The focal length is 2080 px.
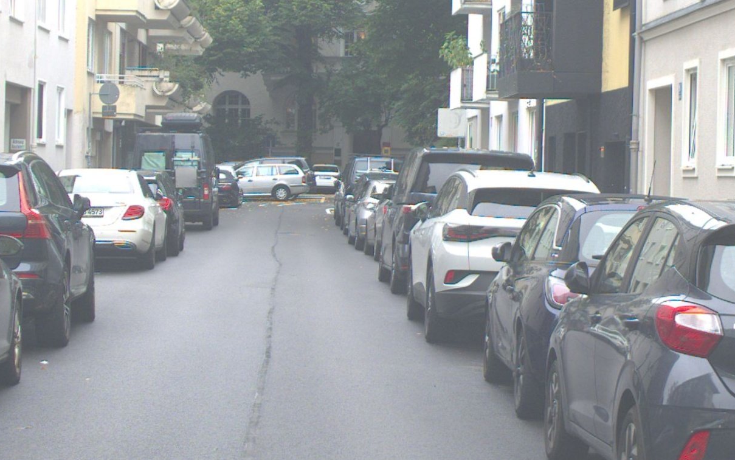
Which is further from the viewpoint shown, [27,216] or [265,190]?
[265,190]

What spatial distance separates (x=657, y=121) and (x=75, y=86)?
2300 cm

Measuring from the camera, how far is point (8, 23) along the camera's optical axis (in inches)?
1641

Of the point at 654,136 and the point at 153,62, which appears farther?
the point at 153,62

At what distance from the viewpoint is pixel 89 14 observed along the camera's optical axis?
54590mm

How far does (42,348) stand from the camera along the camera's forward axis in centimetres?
1484

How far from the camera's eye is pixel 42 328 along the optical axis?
17.5 meters

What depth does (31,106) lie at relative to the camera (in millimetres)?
47936

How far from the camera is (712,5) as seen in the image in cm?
2882

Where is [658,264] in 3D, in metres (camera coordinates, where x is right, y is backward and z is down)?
(1.38, -9.89, 0.16)

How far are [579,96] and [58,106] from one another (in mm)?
15000

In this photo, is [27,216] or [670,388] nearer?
[670,388]

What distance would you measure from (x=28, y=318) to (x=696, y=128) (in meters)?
17.4

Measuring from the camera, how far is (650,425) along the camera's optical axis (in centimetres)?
910

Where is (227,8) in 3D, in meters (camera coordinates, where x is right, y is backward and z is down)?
(-5.29, -78.59, -8.33)

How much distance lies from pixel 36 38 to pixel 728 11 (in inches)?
855

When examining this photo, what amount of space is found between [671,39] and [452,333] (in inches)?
547

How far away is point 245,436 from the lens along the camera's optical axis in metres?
12.1

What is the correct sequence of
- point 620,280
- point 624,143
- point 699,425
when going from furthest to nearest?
1. point 624,143
2. point 620,280
3. point 699,425

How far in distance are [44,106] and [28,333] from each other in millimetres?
34092

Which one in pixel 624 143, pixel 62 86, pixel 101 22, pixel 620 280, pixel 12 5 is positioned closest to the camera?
pixel 620 280

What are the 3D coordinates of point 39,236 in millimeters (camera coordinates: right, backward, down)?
(-2671, -16919, 51)

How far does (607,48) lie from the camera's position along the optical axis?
120ft
